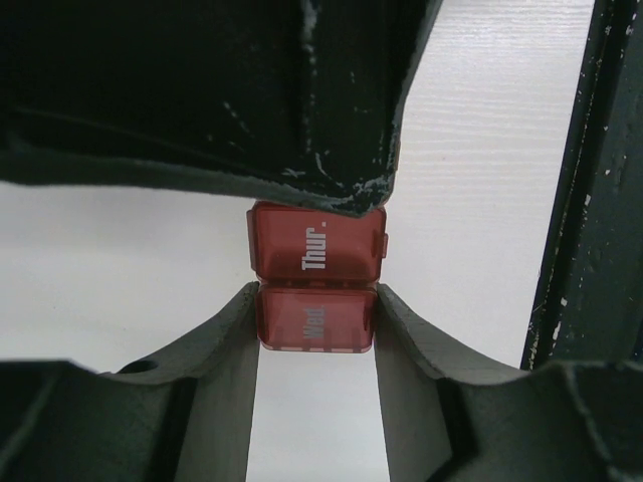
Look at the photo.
Say the depth of the point at 296,370. Answer in centimeters. Round it.
34

Quick check: how far is the point at 250,366 from the point at 21,228 (centimeters)? Round it.
32

Which is the more distant of the point at 293,457 and the point at 598,343?
point at 293,457

Could you estimate how far the point at 250,366 is from the camera (centimeters)? Round it.
12

Tell me if the point at 125,270 is beyond 57 centimetres from the camera. Answer yes or no.
no

How far apart are the point at 125,270 and the point at 293,457 in real space, point to point (centimeters)? Round it.
23

Okay, the point at 21,228 versus the point at 202,357: which one's closer to the camera?
point at 202,357

